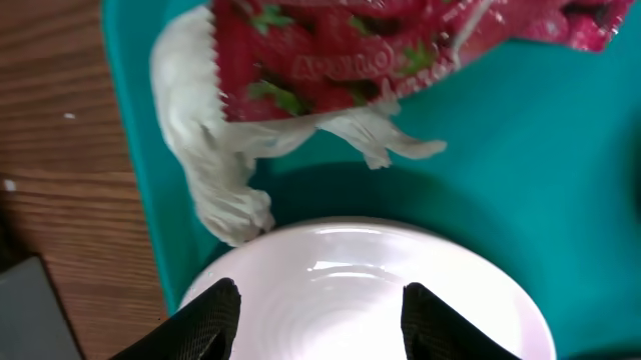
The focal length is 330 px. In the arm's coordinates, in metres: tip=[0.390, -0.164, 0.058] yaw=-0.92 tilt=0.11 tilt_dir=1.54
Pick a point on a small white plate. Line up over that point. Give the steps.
Small white plate: at (322, 274)
Spot straight below the gripper: (327, 226)
Error right in the picture ≈ -0.003 m
Error up in the picture ≈ -0.034 m
Picture right, in the arm's axes = (cos(yaw), sin(yaw)) = (cos(-0.92), sin(-0.92)) = (0.606, -0.796)
Picture up, in the arm's axes = (-sin(yaw), cos(yaw)) = (0.796, 0.606)
Move = error right · picture right + error up · picture up = -0.003 · (0.606, -0.796) + (-0.034) · (0.796, 0.606) = (-0.029, -0.018) m
Target = tip + move = (0.390, -0.164) + (-0.029, -0.018) = (0.361, -0.182) m
Distance to move = √((-0.029)² + (-0.018)²) = 0.034 m
Lined up to begin with (within 0.02 m)? 0.034 ≥ 0.02, so no
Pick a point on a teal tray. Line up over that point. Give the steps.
Teal tray: at (524, 194)
Spot straight below the gripper: (327, 226)
Error right in the picture ≈ 0.083 m
Error up in the picture ≈ 0.011 m
Picture right, in the arm's axes = (cos(yaw), sin(yaw)) = (cos(-0.92), sin(-0.92)) = (0.606, -0.796)
Picture up, in the arm's axes = (-sin(yaw), cos(yaw)) = (0.796, 0.606)
Move = error right · picture right + error up · picture up = 0.083 · (0.606, -0.796) + 0.011 · (0.796, 0.606) = (0.059, -0.059) m
Target = tip + move = (0.390, -0.164) + (0.059, -0.059) = (0.449, -0.223) m
Distance to move = √(0.059² + (-0.059)²) = 0.083 m
Lined up to begin with (within 0.02 m)? 0.083 ≥ 0.02, so no
